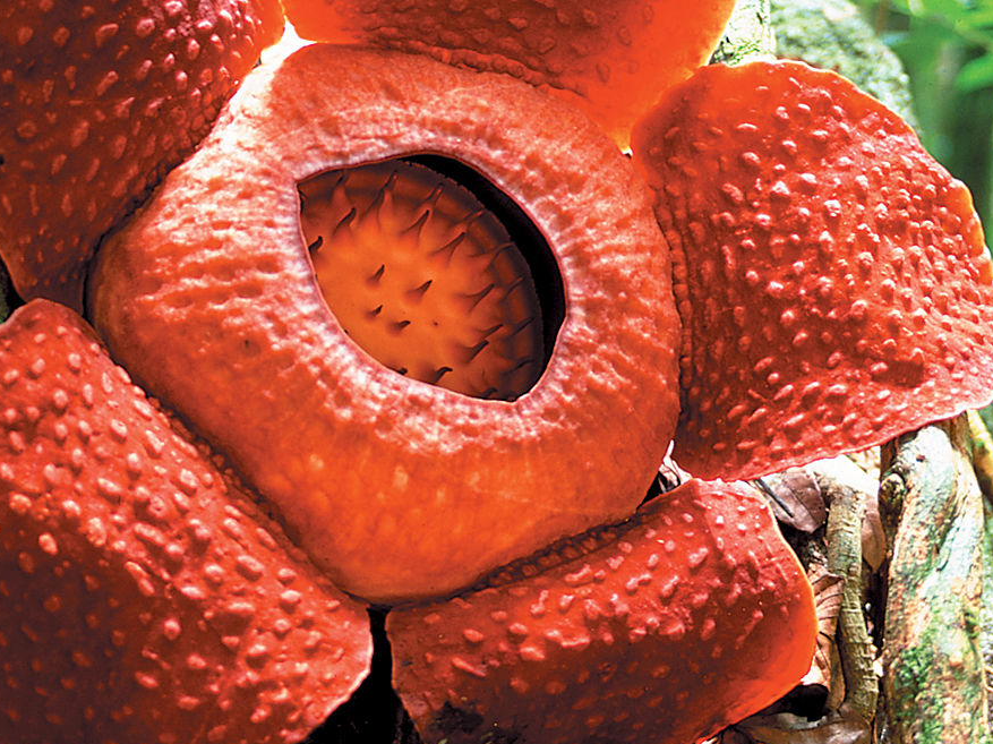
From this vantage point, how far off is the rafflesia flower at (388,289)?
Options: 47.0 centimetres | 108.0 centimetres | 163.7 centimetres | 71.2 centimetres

108.0 centimetres

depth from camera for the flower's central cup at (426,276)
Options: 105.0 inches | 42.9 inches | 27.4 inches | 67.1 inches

42.9 inches

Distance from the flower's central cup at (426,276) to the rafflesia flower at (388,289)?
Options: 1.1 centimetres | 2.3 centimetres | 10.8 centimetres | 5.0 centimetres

2.3 centimetres

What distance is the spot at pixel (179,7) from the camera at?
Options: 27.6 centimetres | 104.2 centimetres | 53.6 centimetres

104.2 centimetres

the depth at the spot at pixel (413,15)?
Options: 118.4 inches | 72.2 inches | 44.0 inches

44.0 inches

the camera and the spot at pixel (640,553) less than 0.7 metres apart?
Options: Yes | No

No

